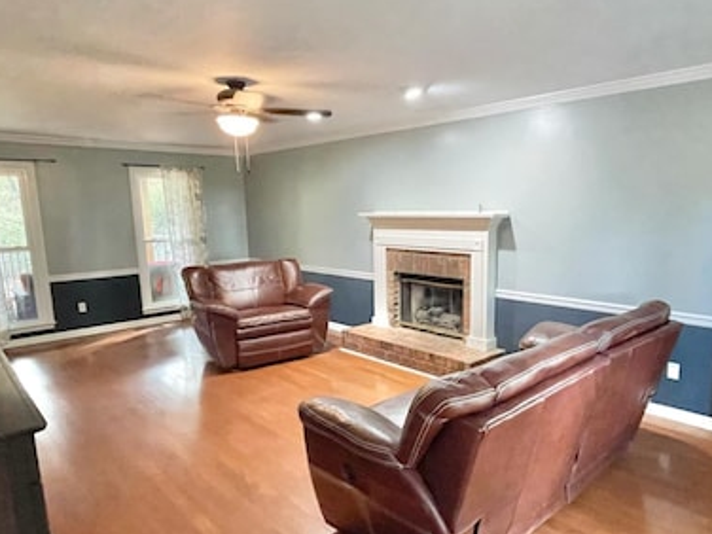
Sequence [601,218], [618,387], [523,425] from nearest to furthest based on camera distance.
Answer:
[523,425]
[618,387]
[601,218]

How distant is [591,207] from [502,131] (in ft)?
3.36

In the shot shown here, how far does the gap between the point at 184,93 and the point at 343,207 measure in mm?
2385

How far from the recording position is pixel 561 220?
12.3 ft

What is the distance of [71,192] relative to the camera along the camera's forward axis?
6093 mm

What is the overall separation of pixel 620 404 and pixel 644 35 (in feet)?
6.13

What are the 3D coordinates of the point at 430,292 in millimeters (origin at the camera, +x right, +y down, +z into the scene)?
(826, 283, 5144)

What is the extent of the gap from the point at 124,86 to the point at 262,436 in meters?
2.55

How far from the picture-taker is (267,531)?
2.32 m

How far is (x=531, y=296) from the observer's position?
4008 millimetres

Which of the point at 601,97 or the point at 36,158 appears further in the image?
the point at 36,158

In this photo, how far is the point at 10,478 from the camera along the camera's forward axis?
1891mm

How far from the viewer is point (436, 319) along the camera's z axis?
5.02m

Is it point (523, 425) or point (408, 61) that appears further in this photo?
point (408, 61)

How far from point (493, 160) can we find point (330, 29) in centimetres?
217

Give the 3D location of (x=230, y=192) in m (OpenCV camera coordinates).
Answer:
(-1.74, -1.05, 7.34)

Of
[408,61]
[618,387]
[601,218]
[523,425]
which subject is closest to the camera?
[523,425]

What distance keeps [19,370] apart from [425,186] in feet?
13.8

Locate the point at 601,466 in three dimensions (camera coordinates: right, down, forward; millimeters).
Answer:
(1403, 1136, 2617)

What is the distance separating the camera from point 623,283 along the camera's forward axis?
11.1 ft

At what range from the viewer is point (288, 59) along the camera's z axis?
2.93 m

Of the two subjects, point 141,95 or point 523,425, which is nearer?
point 523,425

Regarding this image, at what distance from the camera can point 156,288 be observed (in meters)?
6.79
